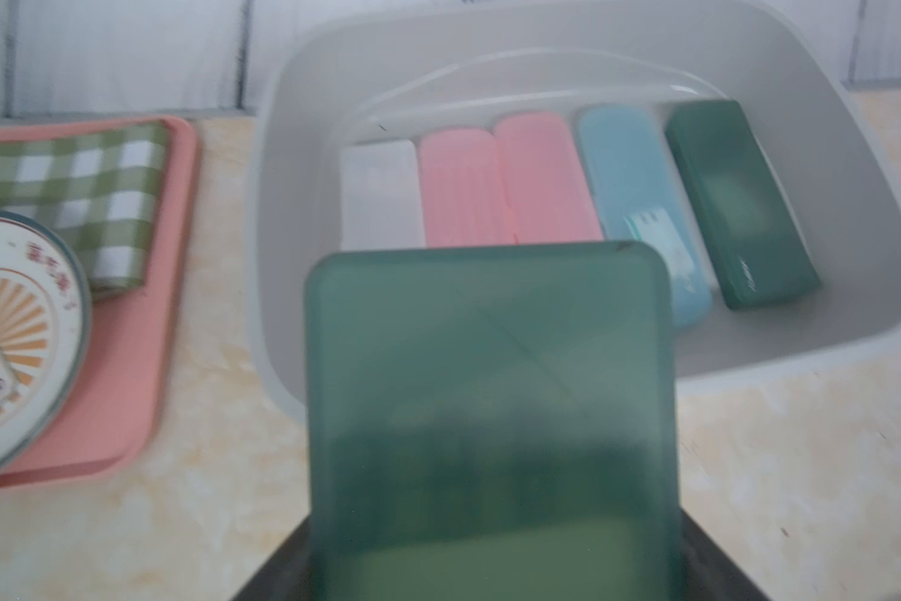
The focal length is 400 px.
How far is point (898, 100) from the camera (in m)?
0.452
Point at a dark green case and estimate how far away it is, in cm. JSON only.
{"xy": [738, 199], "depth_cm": 35.1}
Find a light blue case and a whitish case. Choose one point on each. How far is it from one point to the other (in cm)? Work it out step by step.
Light blue case: pixel (633, 192), depth ≈ 36.0 cm
Whitish case: pixel (381, 199), depth ≈ 34.8 cm
Difference across the image ≈ 22.2 cm
Depth difference = 36.0 − 34.8 = 1.2 cm
Distance = √(difference across the image² + depth difference²) = √(22.2² + 1.2²) = 22.2 cm
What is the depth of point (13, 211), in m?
0.343
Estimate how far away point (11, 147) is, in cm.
36.3
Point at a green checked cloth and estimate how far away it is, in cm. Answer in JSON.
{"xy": [72, 192], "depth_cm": 35.1}
